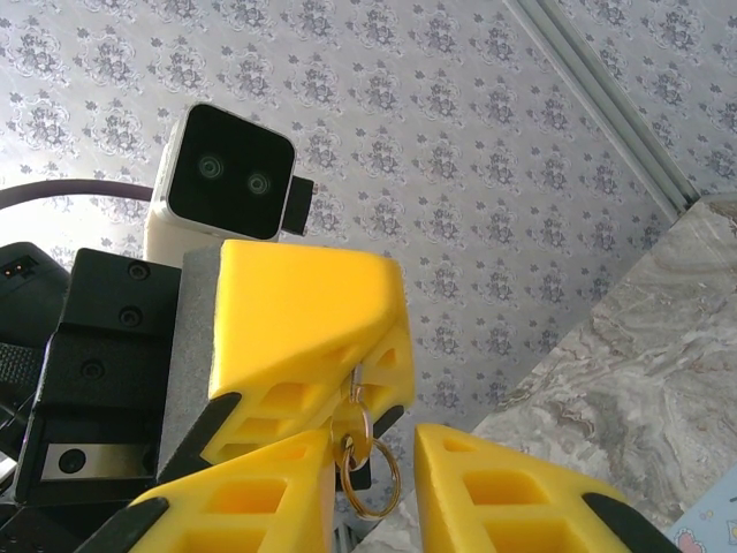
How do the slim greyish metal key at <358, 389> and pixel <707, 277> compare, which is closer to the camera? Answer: The slim greyish metal key at <358, 389>.
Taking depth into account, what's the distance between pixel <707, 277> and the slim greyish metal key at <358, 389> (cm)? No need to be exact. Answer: 58 cm.
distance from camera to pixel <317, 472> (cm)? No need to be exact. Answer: 7 cm.
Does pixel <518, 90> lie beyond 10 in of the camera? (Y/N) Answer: Y.
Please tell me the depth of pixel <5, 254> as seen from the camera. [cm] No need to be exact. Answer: 18 cm.
